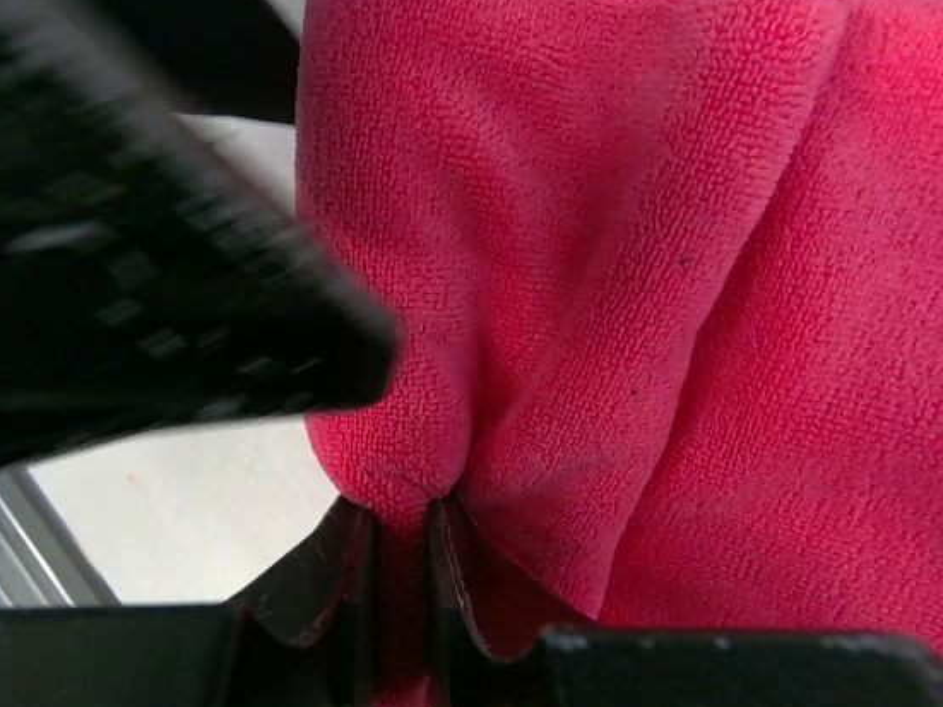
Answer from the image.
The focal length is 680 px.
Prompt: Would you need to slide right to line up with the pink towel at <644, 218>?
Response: Yes

